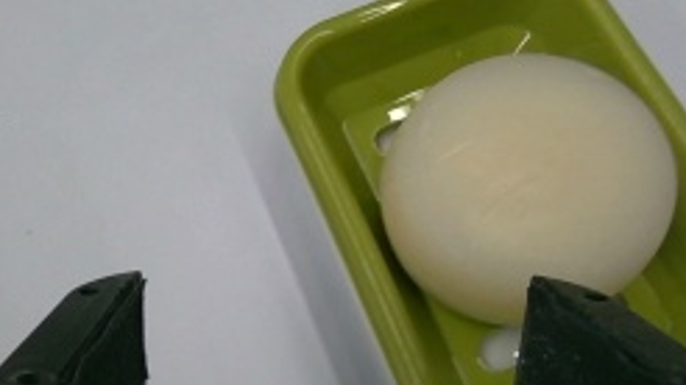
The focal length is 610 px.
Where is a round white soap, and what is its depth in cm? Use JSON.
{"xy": [525, 196], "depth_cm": 13.8}
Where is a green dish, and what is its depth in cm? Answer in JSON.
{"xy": [338, 87], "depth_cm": 18.3}
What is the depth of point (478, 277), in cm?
13.9
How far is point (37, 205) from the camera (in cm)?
20.2
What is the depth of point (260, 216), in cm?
19.2
